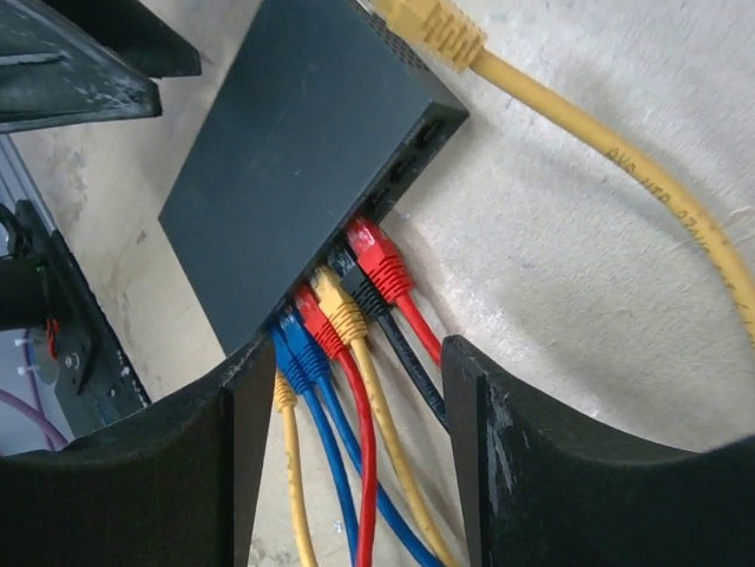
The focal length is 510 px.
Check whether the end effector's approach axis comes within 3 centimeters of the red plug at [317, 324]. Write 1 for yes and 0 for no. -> 0
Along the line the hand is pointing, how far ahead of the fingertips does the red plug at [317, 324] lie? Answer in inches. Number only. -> 2.3
